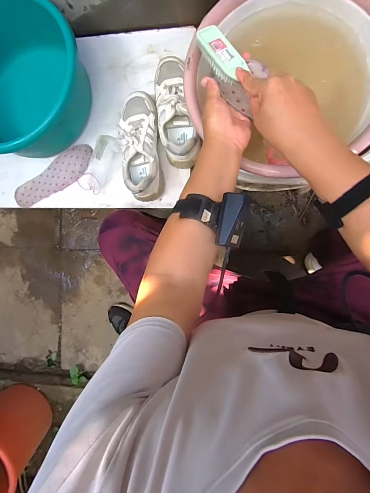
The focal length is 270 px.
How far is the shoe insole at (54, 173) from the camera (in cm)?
71.8
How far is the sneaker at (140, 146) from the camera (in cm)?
62.8
